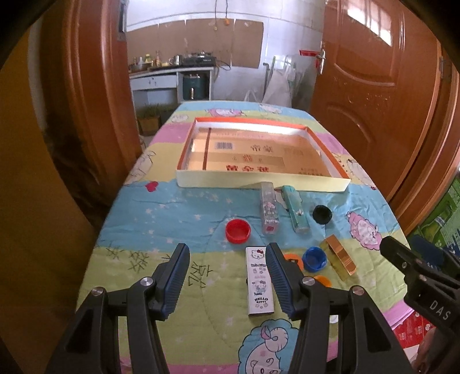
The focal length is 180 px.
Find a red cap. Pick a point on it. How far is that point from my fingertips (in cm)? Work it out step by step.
Where the fingertips would meet: at (228, 247), depth ≈ 13.1 cm
Red cap: at (237, 229), depth ≈ 21.7 cm
Forward = object depth − fingertip depth = 21.7 − 13.1 = 8.6 cm
Right of the fingertips ≈ 1.1 cm
Down from the fingertips ≈ 0.0 cm
Total distance = √(forward² + right² + down²) = √(8.6² + 1.1² + 0.0²) = 8.7 cm
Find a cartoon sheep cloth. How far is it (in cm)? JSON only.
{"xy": [266, 351], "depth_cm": 12.2}
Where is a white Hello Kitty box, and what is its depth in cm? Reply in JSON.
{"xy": [259, 282], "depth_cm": 16.6}
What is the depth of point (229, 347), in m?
0.125
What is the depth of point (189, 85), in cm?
148.8
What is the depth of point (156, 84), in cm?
134.5
